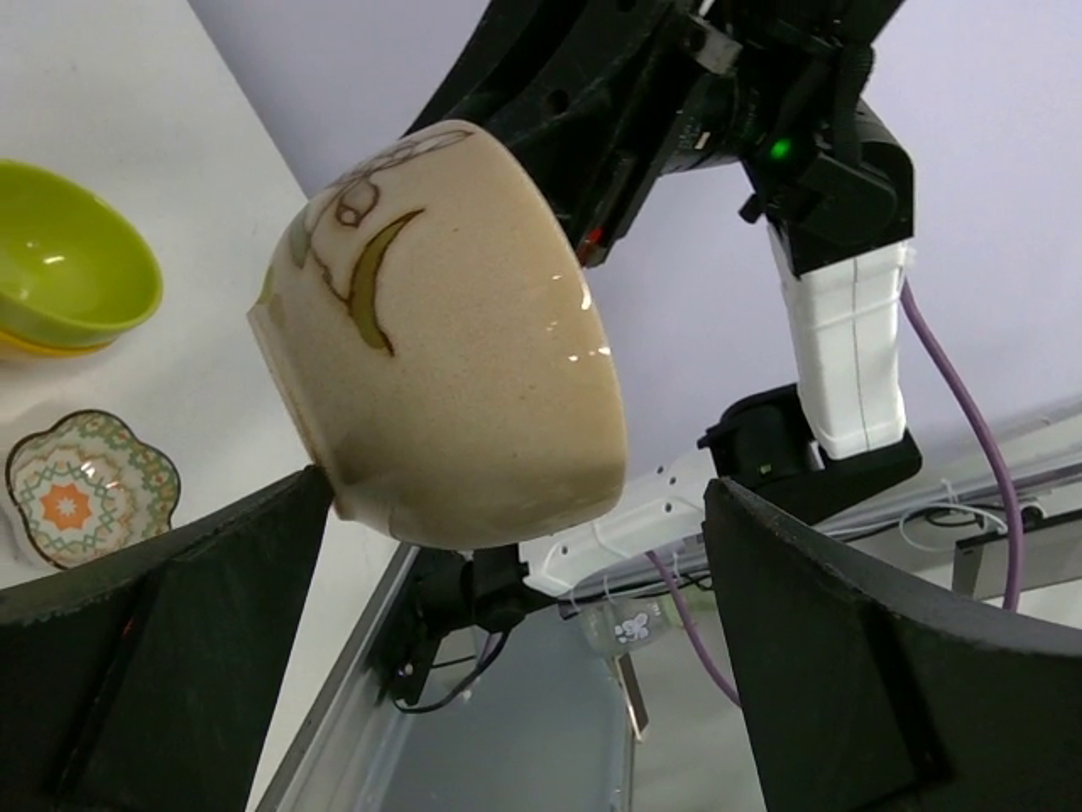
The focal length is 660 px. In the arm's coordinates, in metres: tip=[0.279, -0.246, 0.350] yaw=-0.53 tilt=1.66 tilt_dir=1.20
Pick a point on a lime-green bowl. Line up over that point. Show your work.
Lime-green bowl: pixel (80, 278)
Spot straight below the gripper: (512, 488)
Error right in the picture ≈ -0.068 m
Error up in the picture ≈ 0.252 m
Picture right, in the arm's axes = (cos(yaw), sin(yaw)) = (cos(-0.53), sin(-0.53)) = (0.863, -0.506)
Picture up, in the arm's axes = (-sin(yaw), cos(yaw)) = (0.506, 0.863)
Move = error right × picture right + error up × picture up = -0.068 × (0.863, -0.506) + 0.252 × (0.506, 0.863) = (0.069, 0.252) m
New position = tip + move = (0.279, -0.246) + (0.069, 0.252) = (0.348, 0.006) m
Length of the move = √(0.069² + 0.252²) = 0.261 m
Lined up before moving (within 0.02 m)? 0.261 ≥ 0.02, so no
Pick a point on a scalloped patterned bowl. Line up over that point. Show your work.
Scalloped patterned bowl: pixel (92, 491)
Spot straight below the gripper: (512, 488)
Error right in the picture ≈ 0.023 m (measured parallel to the ground, though from here the point appears left of the landing spot)
Error up in the picture ≈ 0.170 m
Picture right, in the arm's axes = (cos(yaw), sin(yaw)) = (cos(-0.53), sin(-0.53)) = (0.863, -0.506)
Picture up, in the arm's axes = (-sin(yaw), cos(yaw)) = (0.506, 0.863)
Move = error right × picture right + error up × picture up = 0.023 × (0.863, -0.506) + 0.170 × (0.506, 0.863) = (0.106, 0.135) m
New position = tip + move = (0.279, -0.246) + (0.106, 0.135) = (0.385, -0.111) m
Length of the move = √(0.106² + 0.135²) = 0.172 m
Lined up before moving (within 0.02 m)? 0.172 ≥ 0.02, so no
